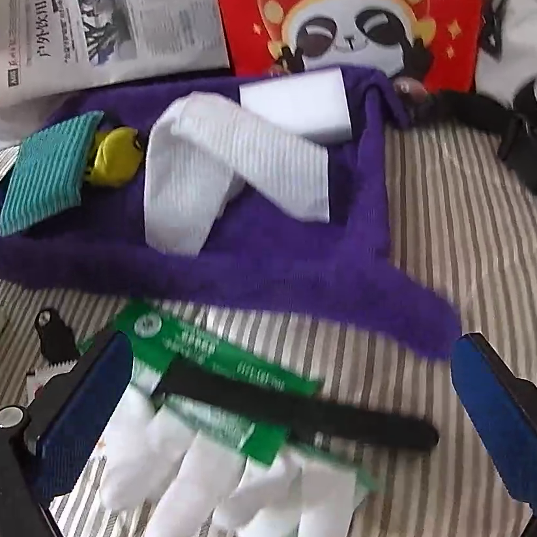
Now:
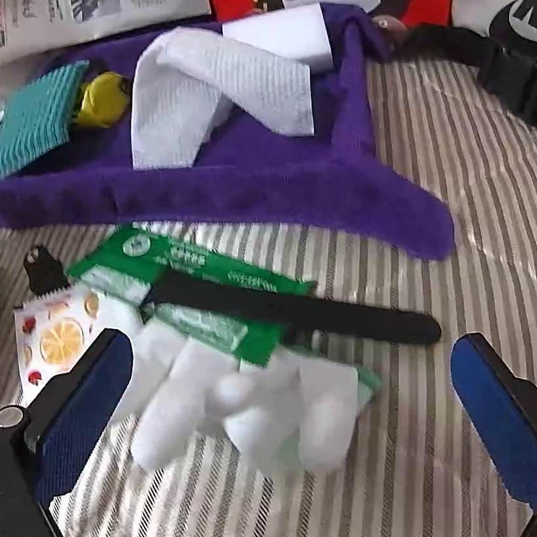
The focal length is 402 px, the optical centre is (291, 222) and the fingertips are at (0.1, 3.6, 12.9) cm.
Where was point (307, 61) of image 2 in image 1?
[325, 139]
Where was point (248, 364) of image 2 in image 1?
[254, 463]
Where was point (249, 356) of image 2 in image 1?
[256, 455]
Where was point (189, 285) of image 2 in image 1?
[199, 378]
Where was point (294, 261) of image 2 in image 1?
[303, 355]
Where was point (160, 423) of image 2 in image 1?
[168, 518]
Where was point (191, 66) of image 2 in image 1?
[205, 143]
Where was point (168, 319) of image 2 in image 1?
[178, 411]
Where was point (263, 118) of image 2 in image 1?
[277, 200]
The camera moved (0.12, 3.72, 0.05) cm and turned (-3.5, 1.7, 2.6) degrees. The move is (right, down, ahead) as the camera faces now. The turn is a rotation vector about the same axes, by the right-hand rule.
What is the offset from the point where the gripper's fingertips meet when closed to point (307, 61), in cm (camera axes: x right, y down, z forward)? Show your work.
Match in image 1: (325, 139)
Lens distortion: too large to triangulate
Depth by eye ≈ 28.3 cm
Right of the camera ≈ 1.2 cm
Down from the camera ≈ -12.0 cm
From the fingertips = (right, down, depth) − fingertips = (1.2, -12.0, 28.3) − (0.1, 3.6, 12.9) = (1.1, -15.6, 15.4) cm
Between the fingers? no
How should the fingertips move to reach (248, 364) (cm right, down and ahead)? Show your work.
Match in image 1: (254, 463)
Lens distortion: too large to triangulate
Depth by eye ≈ 15.3 cm
Right of the camera ≈ -1.7 cm
Down from the camera ≈ 5.7 cm
From the fingertips = (right, down, depth) − fingertips = (-1.7, 5.7, 15.3) − (0.1, 3.6, 12.9) = (-1.8, 2.1, 2.4) cm
Between the fingers? no
